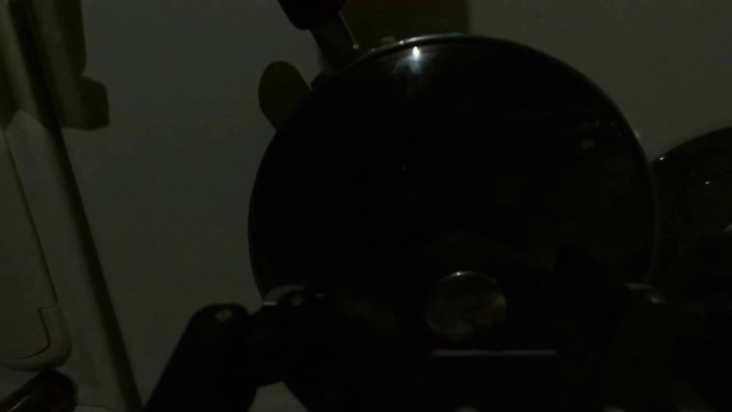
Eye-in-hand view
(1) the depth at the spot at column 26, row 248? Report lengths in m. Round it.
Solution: 0.35 m
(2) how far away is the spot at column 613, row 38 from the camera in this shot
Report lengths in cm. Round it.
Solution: 27 cm
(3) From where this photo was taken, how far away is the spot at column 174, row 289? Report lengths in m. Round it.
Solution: 0.36 m
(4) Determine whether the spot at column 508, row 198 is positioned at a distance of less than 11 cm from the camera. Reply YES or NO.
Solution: NO
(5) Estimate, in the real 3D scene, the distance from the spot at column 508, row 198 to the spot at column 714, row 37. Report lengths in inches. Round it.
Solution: 8 in
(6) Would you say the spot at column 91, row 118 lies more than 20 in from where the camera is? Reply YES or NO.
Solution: NO
